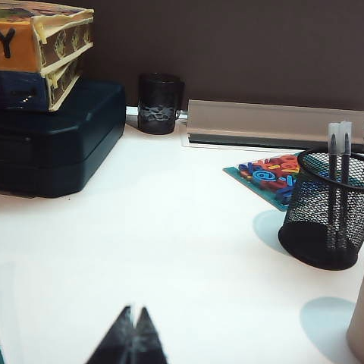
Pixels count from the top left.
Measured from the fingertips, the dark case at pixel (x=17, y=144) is 0.350 m away.
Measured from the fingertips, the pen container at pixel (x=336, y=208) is 0.289 m away.
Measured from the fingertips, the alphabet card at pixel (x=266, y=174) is 0.446 m away.
